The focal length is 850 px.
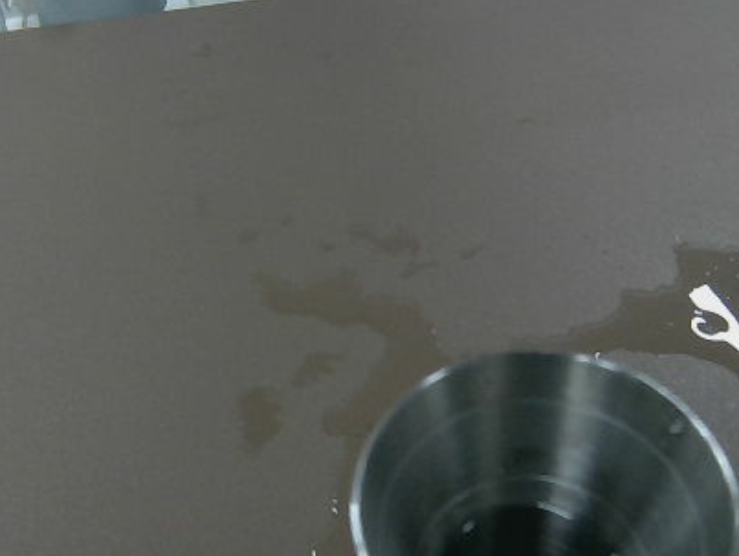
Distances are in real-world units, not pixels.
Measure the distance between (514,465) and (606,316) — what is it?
6.33 inches

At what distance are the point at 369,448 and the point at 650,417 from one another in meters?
0.039

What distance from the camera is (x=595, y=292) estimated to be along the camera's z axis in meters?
0.291

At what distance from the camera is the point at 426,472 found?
125 millimetres

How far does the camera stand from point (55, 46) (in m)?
0.447

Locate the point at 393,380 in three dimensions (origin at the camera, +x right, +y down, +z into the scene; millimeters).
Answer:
(8, 33, 270)

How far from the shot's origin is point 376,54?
0.423 meters

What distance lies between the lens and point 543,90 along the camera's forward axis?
38.8cm

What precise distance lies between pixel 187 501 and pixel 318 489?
0.037m

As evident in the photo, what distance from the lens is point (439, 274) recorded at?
0.996 feet

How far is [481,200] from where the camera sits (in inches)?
13.09

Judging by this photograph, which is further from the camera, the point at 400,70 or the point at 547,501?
the point at 400,70

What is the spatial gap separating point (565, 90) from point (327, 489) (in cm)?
22.8

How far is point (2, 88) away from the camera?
419 millimetres

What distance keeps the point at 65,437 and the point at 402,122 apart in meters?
0.195

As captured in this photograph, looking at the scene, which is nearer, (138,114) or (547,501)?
(547,501)

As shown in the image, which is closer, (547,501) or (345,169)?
(547,501)

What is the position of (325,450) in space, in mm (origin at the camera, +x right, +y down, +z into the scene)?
(-13, 51, 252)

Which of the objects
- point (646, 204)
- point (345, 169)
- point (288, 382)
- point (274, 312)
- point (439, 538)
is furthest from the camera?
point (345, 169)

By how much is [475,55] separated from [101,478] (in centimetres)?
26.7

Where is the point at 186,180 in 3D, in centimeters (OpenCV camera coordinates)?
(-7.5, -4.0, 35.6)

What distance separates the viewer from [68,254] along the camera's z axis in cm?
32.7

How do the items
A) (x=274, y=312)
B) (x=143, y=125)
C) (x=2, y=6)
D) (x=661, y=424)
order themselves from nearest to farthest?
(x=661, y=424), (x=274, y=312), (x=143, y=125), (x=2, y=6)
